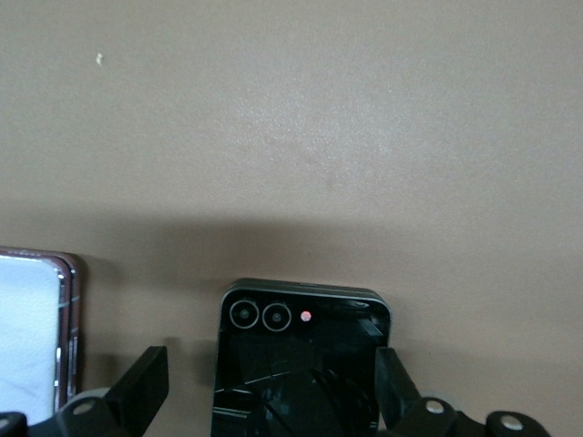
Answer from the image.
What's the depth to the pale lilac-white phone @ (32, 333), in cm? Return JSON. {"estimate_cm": 13.7}
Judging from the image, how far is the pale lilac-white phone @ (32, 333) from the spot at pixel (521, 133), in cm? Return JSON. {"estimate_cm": 22.0}
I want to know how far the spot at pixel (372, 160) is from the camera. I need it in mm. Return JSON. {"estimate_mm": 153}
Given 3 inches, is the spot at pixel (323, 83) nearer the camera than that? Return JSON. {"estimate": false}
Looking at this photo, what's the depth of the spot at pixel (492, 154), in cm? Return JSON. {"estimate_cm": 15.5}
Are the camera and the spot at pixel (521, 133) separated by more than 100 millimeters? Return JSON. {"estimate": true}
